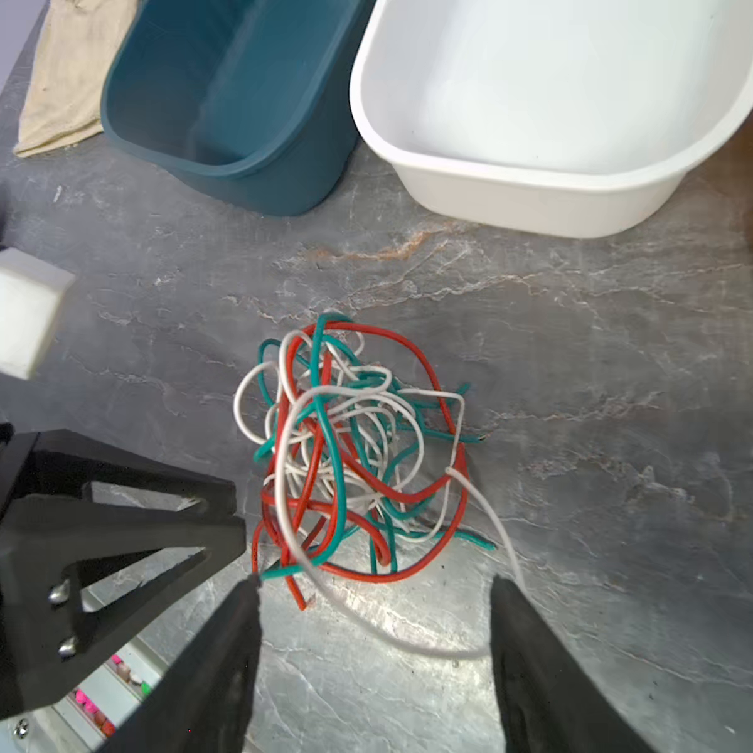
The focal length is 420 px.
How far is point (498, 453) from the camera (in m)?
0.209
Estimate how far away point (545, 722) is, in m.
0.064
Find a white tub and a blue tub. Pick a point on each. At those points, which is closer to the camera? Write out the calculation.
White tub: at (540, 113), depth ≈ 23.6 cm
Blue tub: at (226, 90), depth ≈ 32.2 cm
Comparison: 23.6 < 32.2
Closer: white tub
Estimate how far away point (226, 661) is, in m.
0.079
